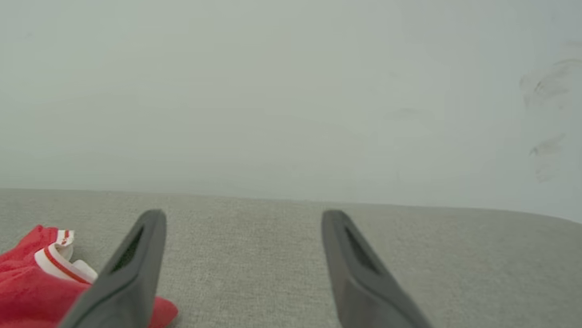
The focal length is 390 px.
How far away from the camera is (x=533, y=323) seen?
0.292 metres

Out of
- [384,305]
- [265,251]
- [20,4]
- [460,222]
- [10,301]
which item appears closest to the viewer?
[384,305]

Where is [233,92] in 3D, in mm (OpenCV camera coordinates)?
(-90, -109, 599)

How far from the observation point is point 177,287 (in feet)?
0.949

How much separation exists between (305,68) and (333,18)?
0.075 m

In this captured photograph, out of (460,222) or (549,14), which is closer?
(460,222)

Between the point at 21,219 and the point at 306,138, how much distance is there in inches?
16.09

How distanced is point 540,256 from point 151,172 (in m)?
0.546

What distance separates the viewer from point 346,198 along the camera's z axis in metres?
0.657

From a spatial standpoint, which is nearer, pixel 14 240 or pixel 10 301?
pixel 10 301

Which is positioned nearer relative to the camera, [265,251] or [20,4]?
[265,251]

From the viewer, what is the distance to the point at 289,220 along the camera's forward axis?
41.0 cm

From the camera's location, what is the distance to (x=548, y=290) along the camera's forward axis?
0.332 m

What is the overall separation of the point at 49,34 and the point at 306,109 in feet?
1.359

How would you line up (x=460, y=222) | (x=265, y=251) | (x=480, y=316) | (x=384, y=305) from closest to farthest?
(x=384, y=305) → (x=480, y=316) → (x=265, y=251) → (x=460, y=222)

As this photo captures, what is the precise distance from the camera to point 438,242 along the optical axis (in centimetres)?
38.8

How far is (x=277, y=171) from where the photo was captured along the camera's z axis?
2.116 ft

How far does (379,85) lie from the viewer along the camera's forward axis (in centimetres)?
59.4

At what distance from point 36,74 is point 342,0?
48.6cm

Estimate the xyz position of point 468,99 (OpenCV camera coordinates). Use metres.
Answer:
(0.250, -0.090, 0.599)

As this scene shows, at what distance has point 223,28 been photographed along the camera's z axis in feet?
1.862

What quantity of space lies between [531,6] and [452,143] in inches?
7.82

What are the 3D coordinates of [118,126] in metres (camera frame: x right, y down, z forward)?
(-0.285, -0.065, 0.620)
